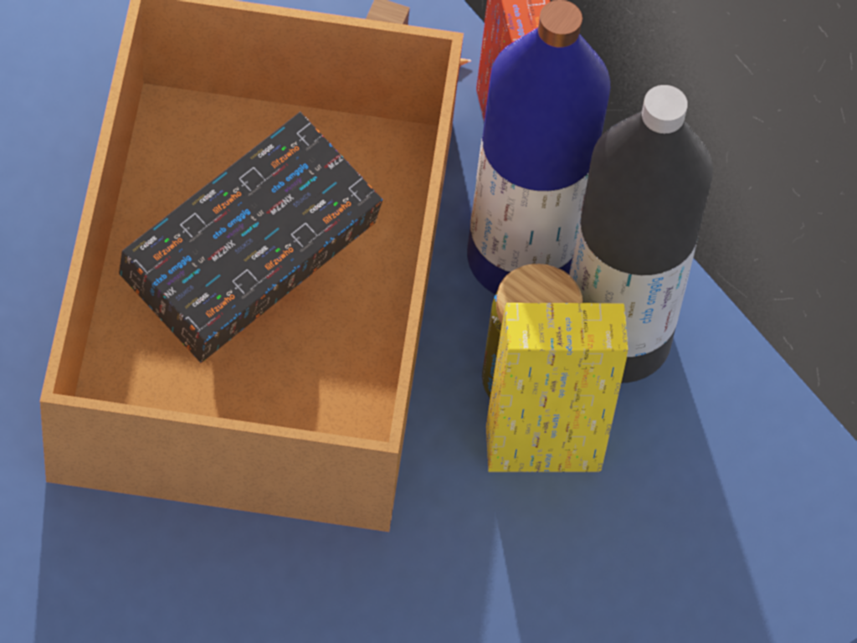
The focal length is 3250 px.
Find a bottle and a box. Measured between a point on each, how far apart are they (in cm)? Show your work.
Bottle: at (536, 148), depth ≈ 236.8 cm
Box: at (249, 237), depth ≈ 241.0 cm
Difference in the image plane ≈ 22.1 cm
Depth difference = 241.0 − 236.8 = 4.2 cm
Straight-line distance = √(difference in the image plane² + depth difference²) = √(22.1² + 4.2²) = 22.5 cm
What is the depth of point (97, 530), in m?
2.416
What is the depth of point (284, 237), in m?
2.414
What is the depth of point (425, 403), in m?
2.491
